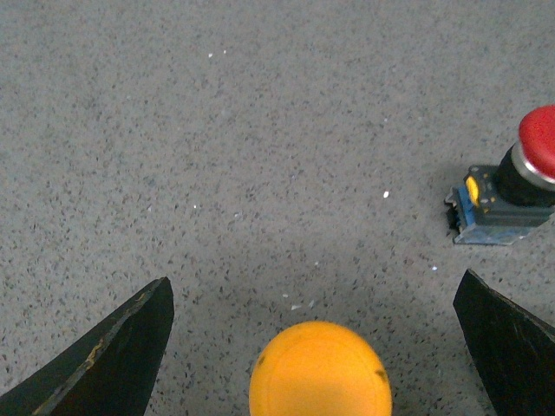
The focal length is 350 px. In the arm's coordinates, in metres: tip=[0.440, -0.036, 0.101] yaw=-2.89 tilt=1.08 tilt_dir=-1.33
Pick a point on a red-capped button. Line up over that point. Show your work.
Red-capped button: at (536, 130)
Going straight down, the gripper lands at: (290, 341)
Error right in the image ≈ 0.096 m
Error up in the image ≈ 0.066 m
Image right, in the arm's axes = (cos(yaw), sin(yaw)) = (cos(-2.89), sin(-2.89)) = (-0.969, -0.249)
Image up, in the arm's axes = (-sin(yaw), cos(yaw)) = (0.249, -0.969)
Move = error right × image right + error up × image up = 0.096 × (-0.969, -0.249) + 0.066 × (0.249, -0.969) = (-0.077, -0.088) m
New position = tip + move = (0.440, -0.036) + (-0.077, -0.088) = (0.363, -0.124) m
Distance to move = √((-0.077)² + (-0.088)²) = 0.117 m
Lined up before the move (within 0.02 m)? 0.117 ≥ 0.02, so no
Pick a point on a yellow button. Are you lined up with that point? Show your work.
Yellow button: at (316, 370)
Going straight down, the gripper lands at: (290, 341)
Error right in the image ≈ 0.002 m
Error up in the image ≈ -0.023 m
Image right, in the arm's axes = (cos(yaw), sin(yaw)) = (cos(-2.89), sin(-2.89)) = (-0.969, -0.249)
Image up, in the arm's axes = (-sin(yaw), cos(yaw)) = (0.249, -0.969)
Move = error right × image right + error up × image up = 0.002 × (-0.969, -0.249) + (-0.023) × (0.249, -0.969) = (-0.008, 0.022) m
New position = tip + move = (0.440, -0.036) + (-0.008, 0.022) = (0.432, -0.014) m
Distance to move = √((-0.008)² + 0.022²) = 0.023 m
Lined up (within 0.02 m)? 0.023 ≥ 0.02, so no
